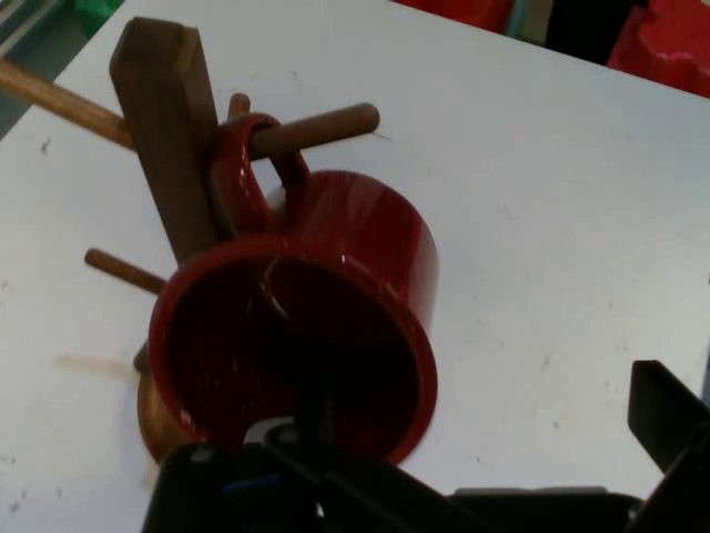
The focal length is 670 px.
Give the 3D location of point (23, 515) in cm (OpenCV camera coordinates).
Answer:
(-21.2, 16.0, 43.1)

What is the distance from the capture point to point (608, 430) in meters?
0.468

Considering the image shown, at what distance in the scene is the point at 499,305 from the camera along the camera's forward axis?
51.6cm

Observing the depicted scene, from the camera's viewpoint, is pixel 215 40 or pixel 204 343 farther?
pixel 215 40

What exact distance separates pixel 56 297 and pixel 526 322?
1.167 feet

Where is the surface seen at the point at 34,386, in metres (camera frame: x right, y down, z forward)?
(-0.225, 0.085, 0.475)

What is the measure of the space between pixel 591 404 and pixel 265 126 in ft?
1.140

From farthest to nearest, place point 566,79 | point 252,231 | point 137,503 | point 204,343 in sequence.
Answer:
point 566,79 > point 137,503 > point 204,343 > point 252,231

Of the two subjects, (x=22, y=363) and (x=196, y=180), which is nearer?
(x=196, y=180)

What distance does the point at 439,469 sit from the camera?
452mm

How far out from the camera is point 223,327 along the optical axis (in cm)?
27.4

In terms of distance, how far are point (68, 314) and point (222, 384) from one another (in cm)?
28.3

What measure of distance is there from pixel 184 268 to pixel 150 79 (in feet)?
0.197

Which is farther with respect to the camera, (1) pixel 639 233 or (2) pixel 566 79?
(2) pixel 566 79

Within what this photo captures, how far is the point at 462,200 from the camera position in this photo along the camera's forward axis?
567 mm

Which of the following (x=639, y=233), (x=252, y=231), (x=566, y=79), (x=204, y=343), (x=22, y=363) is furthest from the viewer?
(x=566, y=79)

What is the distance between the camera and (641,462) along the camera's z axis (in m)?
0.458

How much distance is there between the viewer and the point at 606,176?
0.583 meters

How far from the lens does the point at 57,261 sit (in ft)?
1.725

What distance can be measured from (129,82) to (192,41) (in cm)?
2.2

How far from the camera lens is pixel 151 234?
540 mm

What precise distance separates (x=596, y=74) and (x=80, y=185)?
47.9 centimetres

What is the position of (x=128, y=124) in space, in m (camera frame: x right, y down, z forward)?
(-0.072, -0.045, 0.214)
